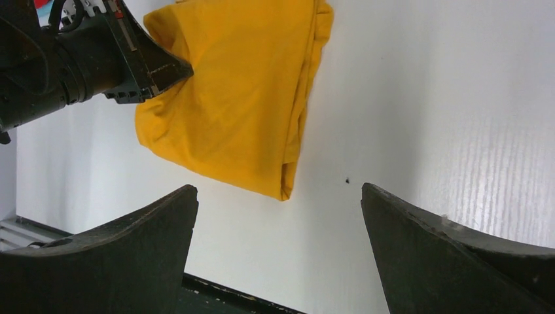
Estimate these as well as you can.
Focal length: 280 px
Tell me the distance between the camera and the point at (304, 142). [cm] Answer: 30.2 cm
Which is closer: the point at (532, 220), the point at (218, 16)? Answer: the point at (532, 220)
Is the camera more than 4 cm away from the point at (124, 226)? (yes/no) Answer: yes
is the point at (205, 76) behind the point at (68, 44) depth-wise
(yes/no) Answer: yes
